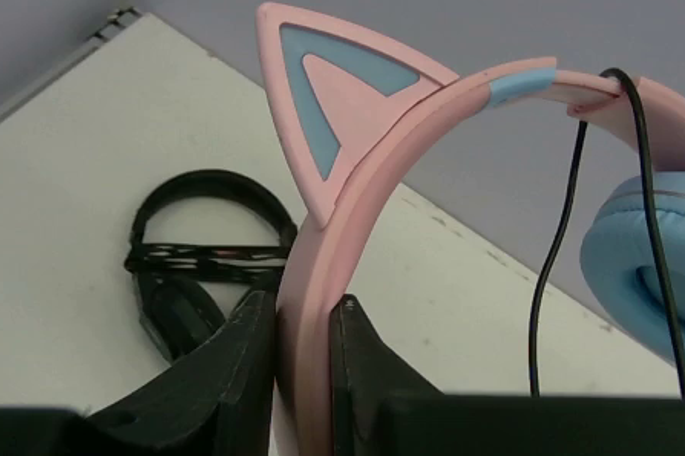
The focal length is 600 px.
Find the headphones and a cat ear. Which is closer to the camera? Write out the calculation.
Headphones: at (180, 315), depth ≈ 46.9 cm
Cat ear: at (340, 80), depth ≈ 14.4 cm
Depths: 14.4 < 46.9
Closer to the camera: cat ear
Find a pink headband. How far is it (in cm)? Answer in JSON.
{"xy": [385, 132], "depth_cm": 14.4}
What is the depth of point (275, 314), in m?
0.138
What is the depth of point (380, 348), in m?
0.105
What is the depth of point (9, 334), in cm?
48.2
